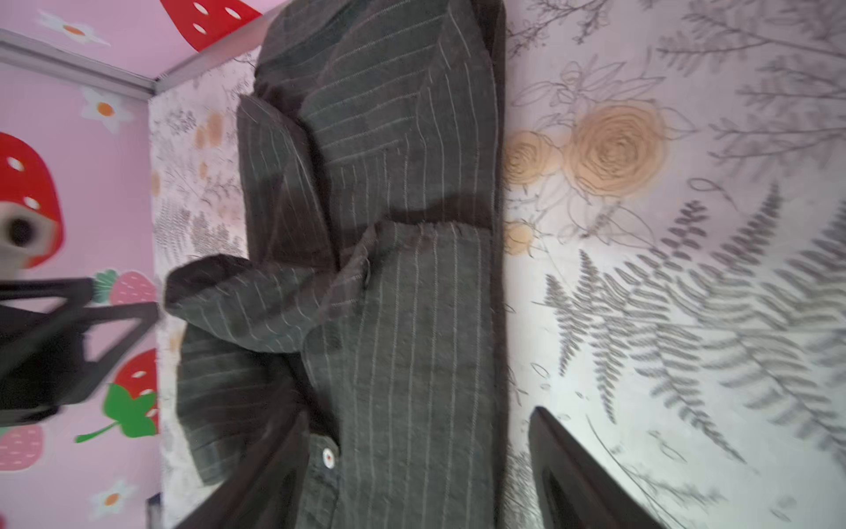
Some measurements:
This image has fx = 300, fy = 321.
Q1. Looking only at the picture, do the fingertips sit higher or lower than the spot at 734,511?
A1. Higher.

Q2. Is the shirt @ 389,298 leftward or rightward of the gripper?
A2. Left.

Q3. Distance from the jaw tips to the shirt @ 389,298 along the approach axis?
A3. About 8.1 centimetres.

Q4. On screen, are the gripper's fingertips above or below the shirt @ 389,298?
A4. Below.

